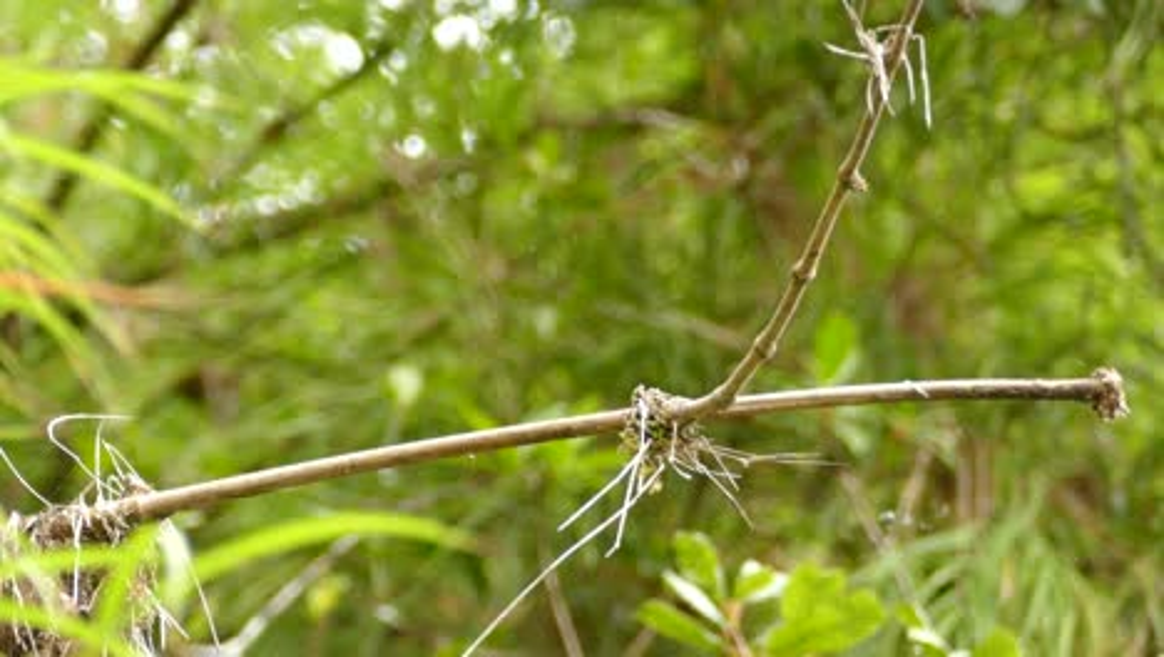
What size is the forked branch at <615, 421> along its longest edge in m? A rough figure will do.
0.29 metres

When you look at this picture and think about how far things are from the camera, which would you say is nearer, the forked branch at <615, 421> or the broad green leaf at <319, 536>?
The broad green leaf

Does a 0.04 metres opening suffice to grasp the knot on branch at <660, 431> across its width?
Yes

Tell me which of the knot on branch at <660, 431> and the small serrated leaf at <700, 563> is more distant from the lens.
The small serrated leaf

